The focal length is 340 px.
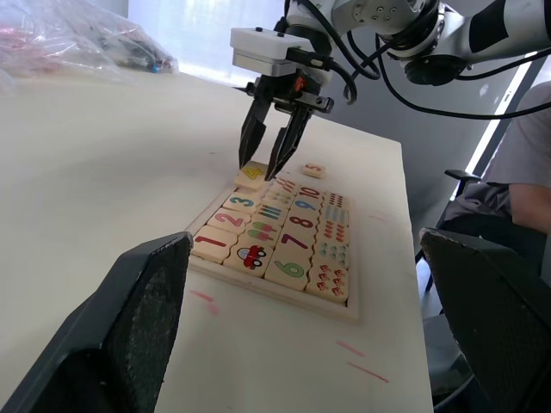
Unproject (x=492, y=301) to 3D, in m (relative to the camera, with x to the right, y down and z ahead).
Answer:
(0.046, 0.020, 0.071)

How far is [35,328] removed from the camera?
0.148 m

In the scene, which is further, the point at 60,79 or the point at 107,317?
the point at 60,79

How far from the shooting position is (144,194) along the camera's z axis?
277 millimetres

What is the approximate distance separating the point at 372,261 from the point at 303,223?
2.63 inches

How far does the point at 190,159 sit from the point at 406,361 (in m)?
0.280

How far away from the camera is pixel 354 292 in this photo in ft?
0.774

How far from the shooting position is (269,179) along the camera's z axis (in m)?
0.352

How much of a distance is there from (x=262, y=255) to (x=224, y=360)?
0.091 meters

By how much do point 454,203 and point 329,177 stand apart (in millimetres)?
832

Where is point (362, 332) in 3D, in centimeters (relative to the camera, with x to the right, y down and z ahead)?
(5.2, 7.8, 20.5)

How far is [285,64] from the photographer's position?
0.279 m

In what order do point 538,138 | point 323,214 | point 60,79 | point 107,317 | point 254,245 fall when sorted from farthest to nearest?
point 538,138 > point 60,79 > point 323,214 > point 254,245 > point 107,317

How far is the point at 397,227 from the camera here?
0.365m

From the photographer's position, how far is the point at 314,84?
1.031 feet

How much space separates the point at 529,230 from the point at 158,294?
40.37 inches

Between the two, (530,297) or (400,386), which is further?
(400,386)

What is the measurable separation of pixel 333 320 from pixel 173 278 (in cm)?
14.6

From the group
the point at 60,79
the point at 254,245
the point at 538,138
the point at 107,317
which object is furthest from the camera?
the point at 538,138

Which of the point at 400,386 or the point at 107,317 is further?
the point at 400,386

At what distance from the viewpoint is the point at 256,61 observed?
0.900 ft

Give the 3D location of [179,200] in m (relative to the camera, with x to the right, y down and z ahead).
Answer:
(-0.081, -0.004, 0.285)

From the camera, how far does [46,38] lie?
518 millimetres
